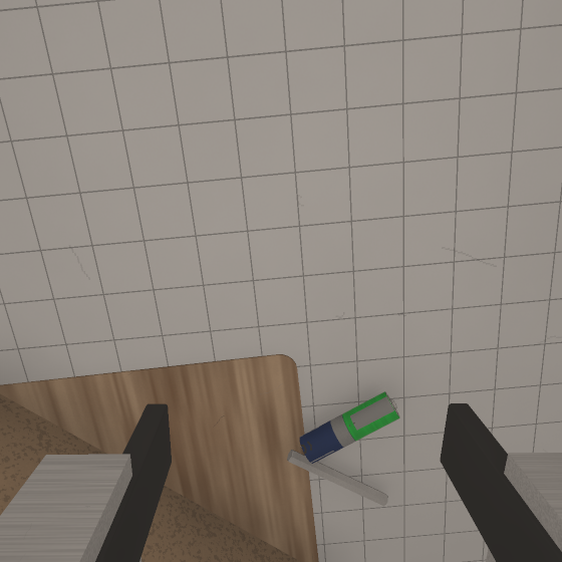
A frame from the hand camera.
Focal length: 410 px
- depth of the battery at pixel (x=349, y=428)
In cm, please. Round it. Digits only.
= 20
- distance camera pixel (x=499, y=99)
In cm, please. Round it. Digits only.
= 17
- What's the distance to pixel (x=121, y=405) from the camera position? In cm, please. Round it. Digits only.
= 21
- Is it the case that pixel (x=115, y=328) is closer to the camera than pixel (x=386, y=524)?
= yes
- What's the camera depth reading for pixel (x=293, y=184)? In cm, please. Round it. Digits only.
= 18
- Where along the depth axis is pixel (x=300, y=530), counting from the camera? In cm, please. Round it. Digits only.
= 24
